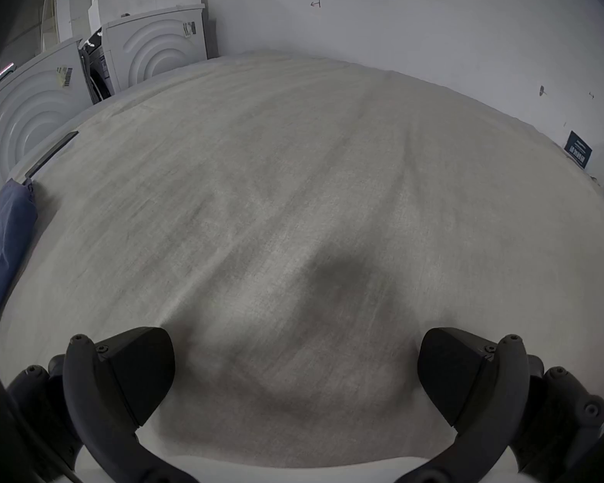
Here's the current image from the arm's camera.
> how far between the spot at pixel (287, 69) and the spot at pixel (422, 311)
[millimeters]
I get 564 mm.
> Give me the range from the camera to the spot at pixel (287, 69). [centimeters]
Somewhere near 42 cm.
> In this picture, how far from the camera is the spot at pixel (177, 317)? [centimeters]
Maybe 9 cm.
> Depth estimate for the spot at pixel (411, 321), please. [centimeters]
Maybe 9 cm.
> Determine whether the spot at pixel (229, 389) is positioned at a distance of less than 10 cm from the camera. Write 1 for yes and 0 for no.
1
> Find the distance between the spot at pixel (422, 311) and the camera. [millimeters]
The spot at pixel (422, 311) sits about 93 mm away.
